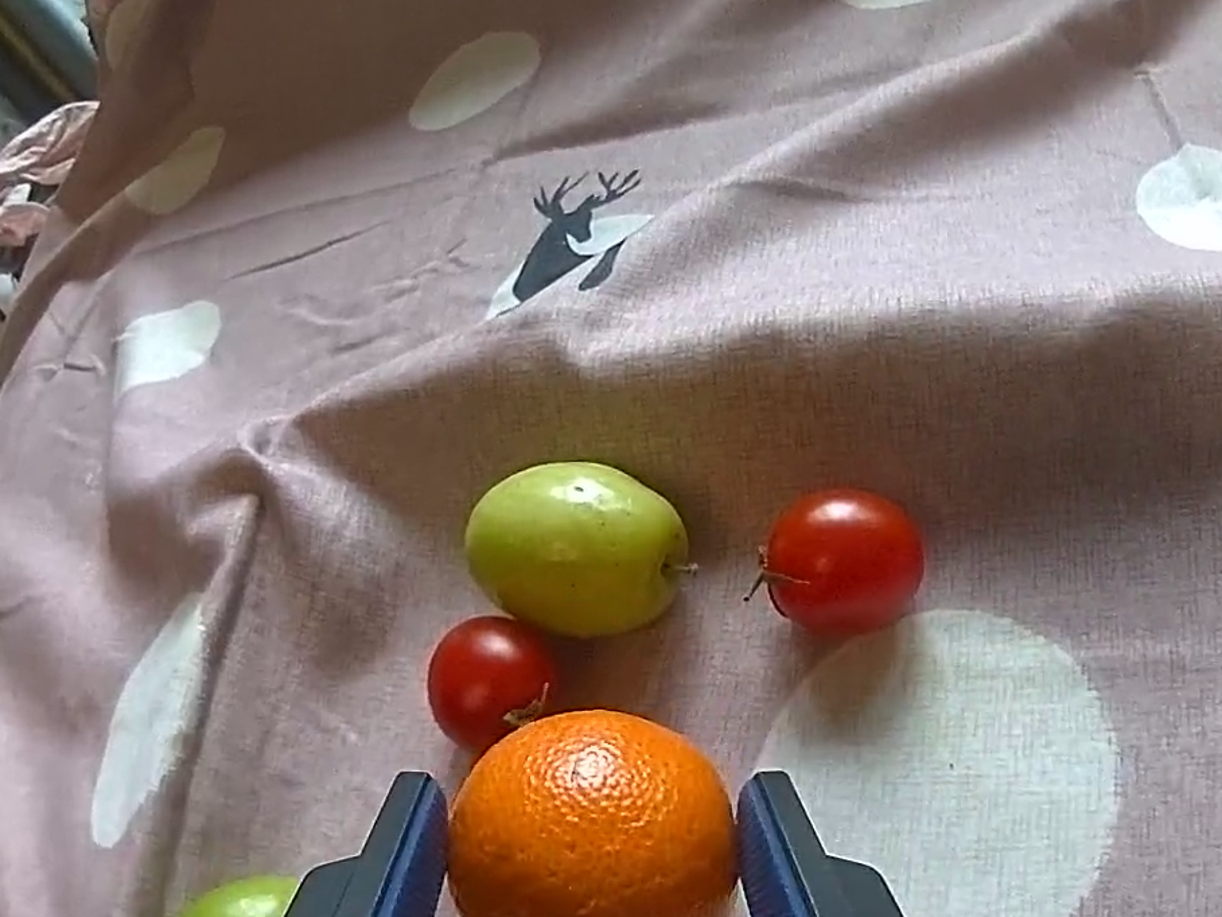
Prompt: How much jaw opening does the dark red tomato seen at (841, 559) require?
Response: roughly 29mm

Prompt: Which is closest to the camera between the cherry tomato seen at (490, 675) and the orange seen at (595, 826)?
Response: That would be the orange.

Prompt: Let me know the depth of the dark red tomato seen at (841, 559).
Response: Looks like 138mm.

